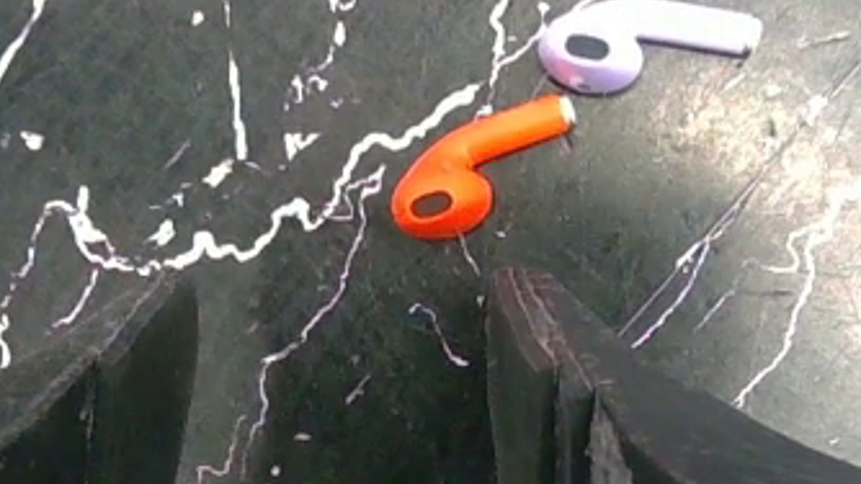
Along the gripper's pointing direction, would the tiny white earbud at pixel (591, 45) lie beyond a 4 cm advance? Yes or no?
no
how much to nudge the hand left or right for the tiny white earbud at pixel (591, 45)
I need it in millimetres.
37 mm right
